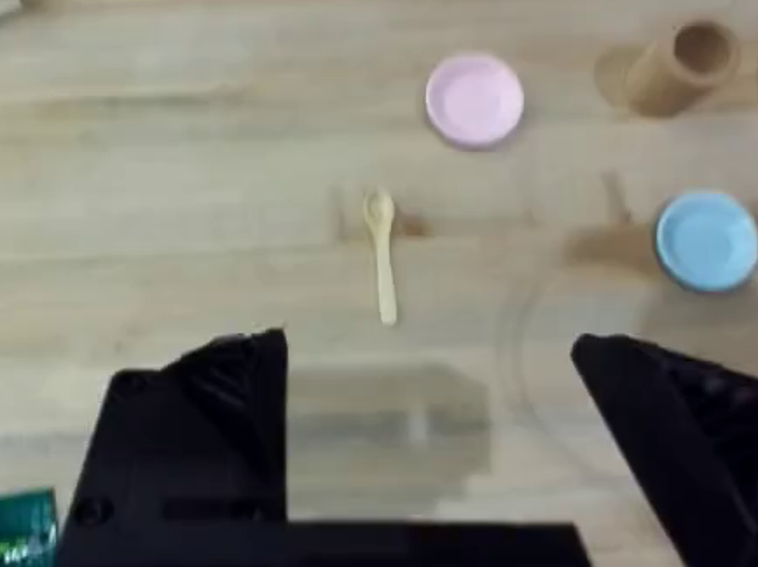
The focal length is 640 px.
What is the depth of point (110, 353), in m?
0.495
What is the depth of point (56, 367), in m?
0.493
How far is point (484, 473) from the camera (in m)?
0.481
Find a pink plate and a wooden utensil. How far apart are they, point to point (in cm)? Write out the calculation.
Pink plate: at (474, 89), depth ≈ 52.2 cm
Wooden utensil: at (376, 201), depth ≈ 51.2 cm
Gap across the image ≈ 12.4 cm
Depth gap = 52.2 − 51.2 = 1.0 cm
Distance = √(gap across the image² + depth gap²) = √(12.4² + 1.0²) = 12.4 cm
